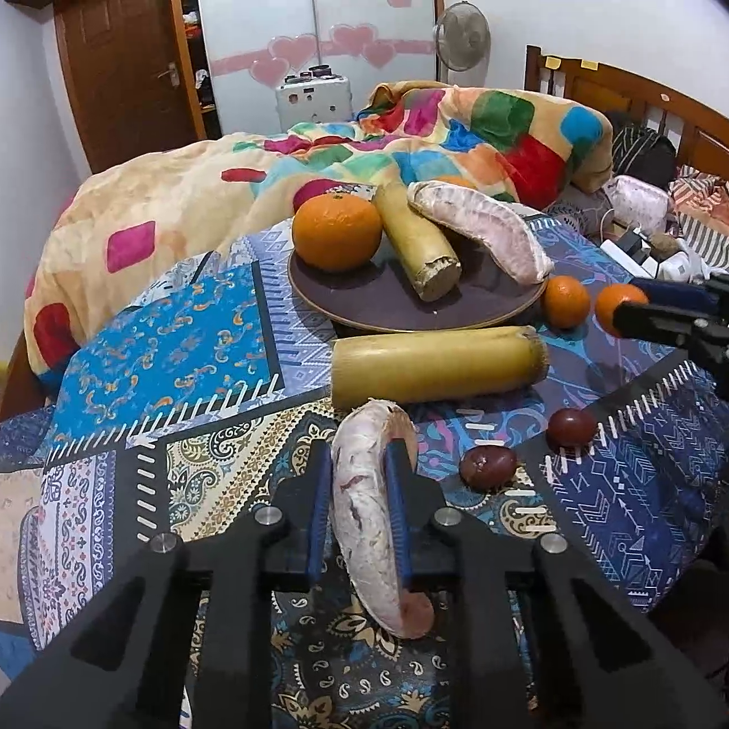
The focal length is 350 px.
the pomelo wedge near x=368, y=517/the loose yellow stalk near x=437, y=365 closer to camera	pomelo wedge
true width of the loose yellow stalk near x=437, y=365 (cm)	3.4
